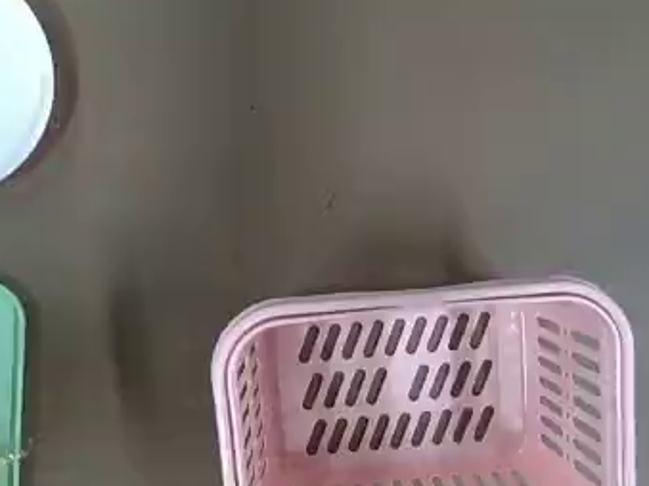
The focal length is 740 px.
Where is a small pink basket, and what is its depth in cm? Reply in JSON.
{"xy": [404, 431], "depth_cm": 64.4}
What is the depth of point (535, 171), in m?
0.614
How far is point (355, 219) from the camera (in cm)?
61.7
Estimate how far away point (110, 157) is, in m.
0.608
